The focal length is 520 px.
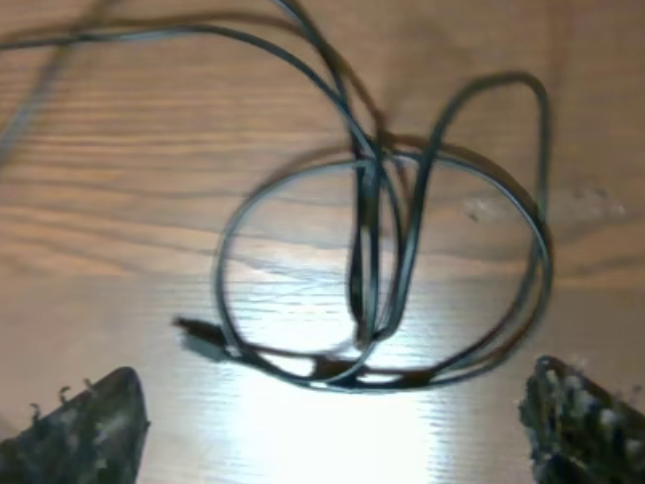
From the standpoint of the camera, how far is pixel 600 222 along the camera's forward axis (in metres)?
0.274

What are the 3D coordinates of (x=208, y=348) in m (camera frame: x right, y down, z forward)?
(-0.074, 0.069, 0.342)

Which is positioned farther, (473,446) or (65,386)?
(65,386)

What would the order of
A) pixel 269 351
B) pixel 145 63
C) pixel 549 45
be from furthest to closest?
pixel 269 351 > pixel 145 63 > pixel 549 45

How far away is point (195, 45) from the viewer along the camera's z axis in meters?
0.294

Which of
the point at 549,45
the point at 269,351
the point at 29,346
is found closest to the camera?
the point at 549,45

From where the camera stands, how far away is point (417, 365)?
1.035 ft

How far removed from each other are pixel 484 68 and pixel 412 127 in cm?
4.7

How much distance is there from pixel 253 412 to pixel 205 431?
1.58 inches

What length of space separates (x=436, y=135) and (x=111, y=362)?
10.34 inches

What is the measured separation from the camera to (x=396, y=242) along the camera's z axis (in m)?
0.299

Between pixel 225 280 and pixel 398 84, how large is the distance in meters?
0.156

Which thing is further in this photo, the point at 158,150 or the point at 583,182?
the point at 158,150

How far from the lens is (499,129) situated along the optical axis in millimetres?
273

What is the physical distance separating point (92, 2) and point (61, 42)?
0.032 meters

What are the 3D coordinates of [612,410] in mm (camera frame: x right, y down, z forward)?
(40, 23, 72)

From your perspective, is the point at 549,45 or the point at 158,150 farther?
the point at 158,150

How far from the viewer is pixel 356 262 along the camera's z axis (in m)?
0.307

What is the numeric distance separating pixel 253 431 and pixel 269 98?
0.216m

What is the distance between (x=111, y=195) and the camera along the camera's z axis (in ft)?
1.078

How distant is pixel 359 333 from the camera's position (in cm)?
31.8

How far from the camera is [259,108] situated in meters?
0.296

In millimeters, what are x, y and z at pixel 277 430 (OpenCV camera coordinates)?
(-30, 124, 347)
